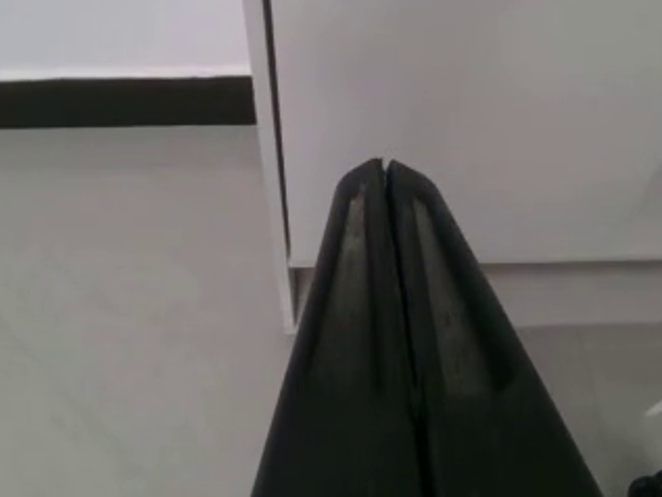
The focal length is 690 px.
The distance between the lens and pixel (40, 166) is 74.4 centimeters.
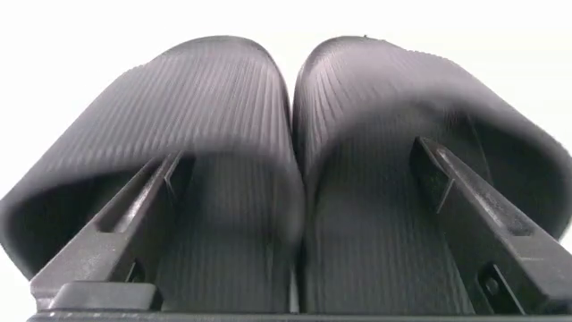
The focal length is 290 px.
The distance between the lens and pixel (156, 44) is 20.1 centimeters.
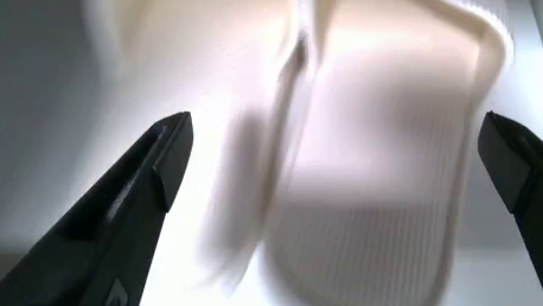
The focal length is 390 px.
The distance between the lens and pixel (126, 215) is 8.5 centimeters.
